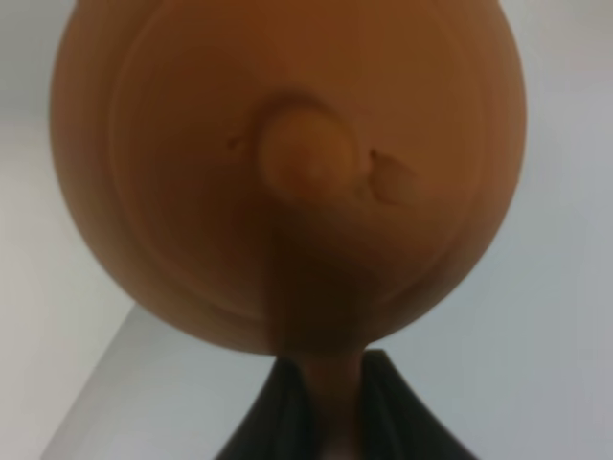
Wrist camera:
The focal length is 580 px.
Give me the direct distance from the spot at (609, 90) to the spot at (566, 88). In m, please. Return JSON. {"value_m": 0.017}
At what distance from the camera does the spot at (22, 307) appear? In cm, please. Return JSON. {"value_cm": 25.0}
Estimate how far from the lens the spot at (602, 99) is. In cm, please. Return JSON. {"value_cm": 22.4}
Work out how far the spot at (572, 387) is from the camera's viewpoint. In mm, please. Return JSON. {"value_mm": 284}
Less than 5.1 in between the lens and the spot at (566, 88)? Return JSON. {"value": false}
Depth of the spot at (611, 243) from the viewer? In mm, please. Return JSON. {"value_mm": 251}
